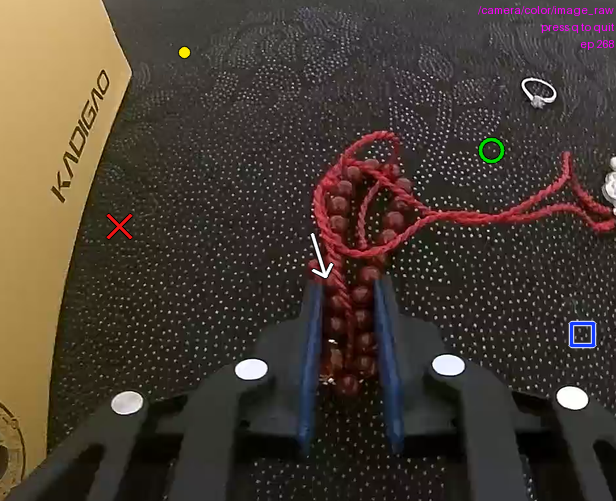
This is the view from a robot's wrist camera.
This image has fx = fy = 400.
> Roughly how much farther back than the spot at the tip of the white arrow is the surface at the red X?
0.028 metres
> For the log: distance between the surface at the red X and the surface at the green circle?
0.157 metres
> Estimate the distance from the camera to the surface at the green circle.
0.150 metres
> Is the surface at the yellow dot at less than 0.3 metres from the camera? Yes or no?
yes
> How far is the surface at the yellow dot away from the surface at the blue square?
0.238 metres
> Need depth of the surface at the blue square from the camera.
0.112 metres
